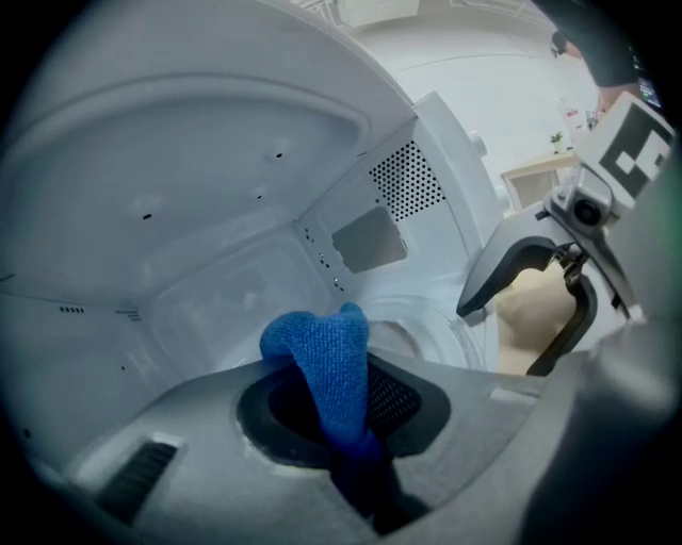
In camera coordinates, the spot at x=245, y=304 has a depth of 9.0in.
The spot at x=457, y=186 has a depth from the camera of 4.6in.
Of the spot at x=359, y=126 and the spot at x=210, y=276, the shallower in depth is the spot at x=359, y=126.
The spot at x=362, y=151 sits 5.5in from the camera.
distance from the spot at x=457, y=186 to the spot at x=362, y=151 is roughly 3.8in
For the spot at x=198, y=323 versus the spot at x=236, y=203, the deeper object is the spot at x=198, y=323.
Going straight from the spot at x=198, y=323 to the spot at x=245, y=304 covers 2.9in.
